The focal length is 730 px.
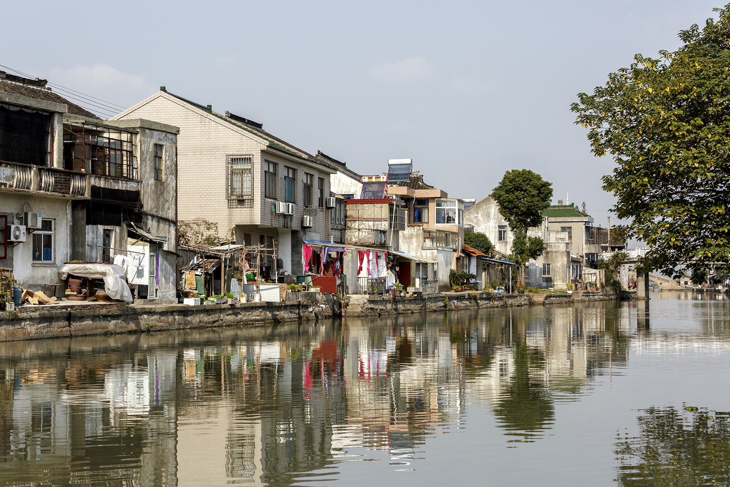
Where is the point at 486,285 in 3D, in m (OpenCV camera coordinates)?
(10.35, 3.54, 62.00)

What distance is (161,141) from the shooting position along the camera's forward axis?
30047 millimetres

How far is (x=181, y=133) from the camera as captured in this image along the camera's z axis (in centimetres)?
3675

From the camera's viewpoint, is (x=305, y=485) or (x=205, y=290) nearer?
(x=305, y=485)

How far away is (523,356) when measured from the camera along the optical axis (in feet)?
67.2

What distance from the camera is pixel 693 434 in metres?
9.90

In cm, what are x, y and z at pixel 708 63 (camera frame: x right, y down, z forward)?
(711, -372, 1509)

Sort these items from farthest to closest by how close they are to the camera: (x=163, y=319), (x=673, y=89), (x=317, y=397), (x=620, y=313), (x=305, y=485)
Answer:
(x=620, y=313) > (x=163, y=319) > (x=673, y=89) > (x=317, y=397) > (x=305, y=485)

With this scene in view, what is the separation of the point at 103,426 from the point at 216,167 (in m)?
27.1

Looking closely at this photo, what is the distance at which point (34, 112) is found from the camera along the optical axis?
24672 millimetres

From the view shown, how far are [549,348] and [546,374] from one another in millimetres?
7103

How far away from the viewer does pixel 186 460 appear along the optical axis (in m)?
8.55

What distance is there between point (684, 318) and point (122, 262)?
32.7m

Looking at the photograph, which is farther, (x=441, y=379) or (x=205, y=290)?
(x=205, y=290)

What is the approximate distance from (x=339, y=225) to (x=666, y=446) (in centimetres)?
3880

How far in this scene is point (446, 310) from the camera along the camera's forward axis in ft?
161

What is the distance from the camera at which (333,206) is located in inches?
1751

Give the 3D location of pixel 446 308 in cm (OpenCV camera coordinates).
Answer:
(551, 442, 4928)

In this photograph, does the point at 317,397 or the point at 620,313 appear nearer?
the point at 317,397

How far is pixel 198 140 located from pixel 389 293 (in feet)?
47.6

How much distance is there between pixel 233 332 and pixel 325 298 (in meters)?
9.06

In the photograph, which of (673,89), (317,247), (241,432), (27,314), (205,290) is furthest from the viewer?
(317,247)

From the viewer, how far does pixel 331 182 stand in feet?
176
